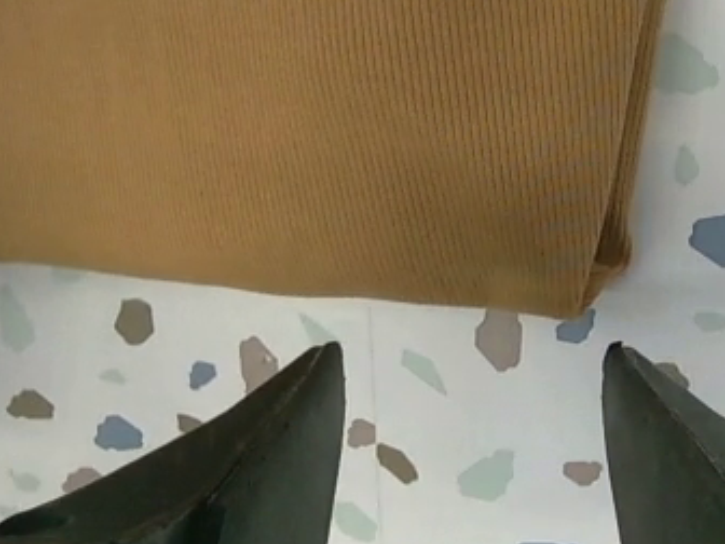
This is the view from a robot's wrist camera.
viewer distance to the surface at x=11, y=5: 8 inches
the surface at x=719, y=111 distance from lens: 7 inches
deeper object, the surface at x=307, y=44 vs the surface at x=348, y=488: the surface at x=348, y=488
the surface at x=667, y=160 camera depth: 7 inches
